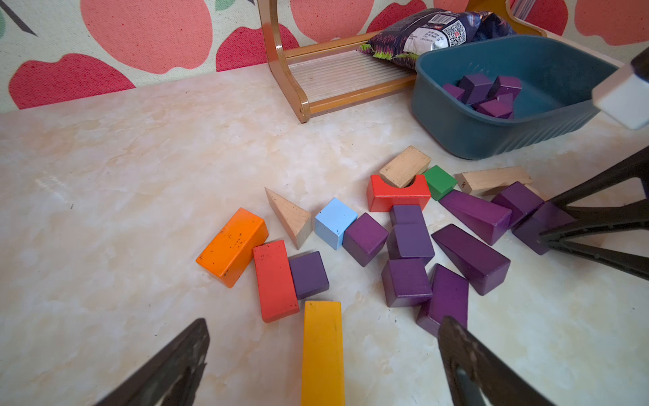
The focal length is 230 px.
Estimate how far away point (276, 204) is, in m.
0.221
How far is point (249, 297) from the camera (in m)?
0.201
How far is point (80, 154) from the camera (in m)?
0.306
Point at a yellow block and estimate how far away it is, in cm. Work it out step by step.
Location: (321, 351)
Opposite edges: (303, 353), (342, 353)
Span in the image = 342 - 303 = 39 px
True span: about 2.9 cm
Distance from the camera = focal length * true span / span in the image = 230 * 2.9 / 39 = 17.1 cm
